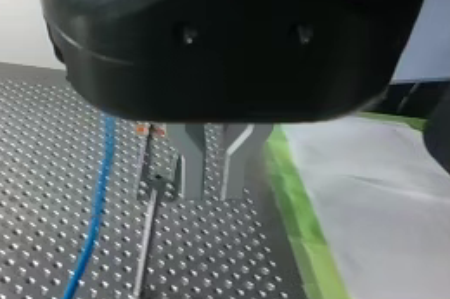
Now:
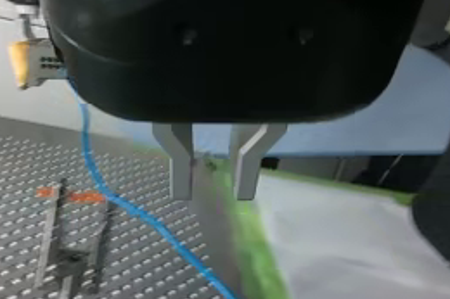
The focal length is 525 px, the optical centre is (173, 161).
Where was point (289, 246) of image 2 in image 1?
[314, 169]
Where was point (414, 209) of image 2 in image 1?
[425, 133]
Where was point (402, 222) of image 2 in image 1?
[415, 144]
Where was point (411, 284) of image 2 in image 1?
[419, 196]
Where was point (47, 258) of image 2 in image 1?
[140, 177]
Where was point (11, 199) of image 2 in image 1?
[80, 140]
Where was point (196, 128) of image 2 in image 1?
hidden
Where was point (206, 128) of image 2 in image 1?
hidden
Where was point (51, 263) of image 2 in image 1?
[143, 181]
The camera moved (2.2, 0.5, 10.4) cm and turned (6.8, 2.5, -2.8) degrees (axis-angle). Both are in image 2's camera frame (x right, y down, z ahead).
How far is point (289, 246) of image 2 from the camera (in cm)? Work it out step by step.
Same point in image 1: (314, 169)
Lens distortion: small
With the camera's turn undone = (314, 169) rotated by (-6.8, -2.5, 2.8) degrees = (289, 238)
Disparity in y = 238 − 246 = -8 px, too small to triangulate
Depth ≈ 58.3 cm
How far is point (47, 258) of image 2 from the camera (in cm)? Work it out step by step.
Same point in image 1: (140, 177)
Lens distortion: small
With the camera's turn undone = (140, 177) rotated by (-6.8, -2.5, 2.8) degrees = (114, 238)
Disparity in x = 114 − 47 = 67 px
Pixels from centre = 114 − 173 = -59 px
Depth = (focal length × move right − pixels from centre × move ahead) / disparity = (525 × 2.2 − (-59) × 10.4) / 67 = (1155 − (-613.6)) / 67 = 1768.6 / 67 = 26.4 cm
